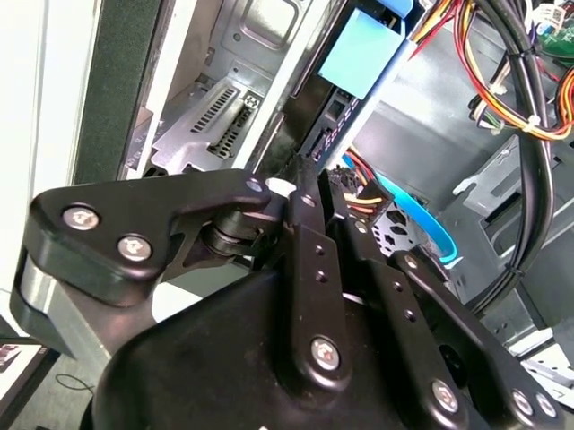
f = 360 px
- is pixel (28, 98) behind pixel (357, 80) depth-wise
Answer yes or no.
- yes
- is the disk at (337, 113) behind pixel (253, 108) depth-wise
Answer yes or no.
- no
- is pixel (146, 157) behind pixel (200, 227) depth-wise
Answer yes or no.
- yes
- is pixel (306, 162) behind pixel (510, 39) depth-wise
Answer yes or no.
- no
- Please compute the straight-line distance between the disk at (337, 113) and pixel (510, 39). Round it. Say it as you would aloud.
- twelve centimetres
- How far would I have to move to get from pixel (28, 98) to pixel (146, 157) in a straight line? Round it. Say it as you would aloud.
- twenty-six centimetres
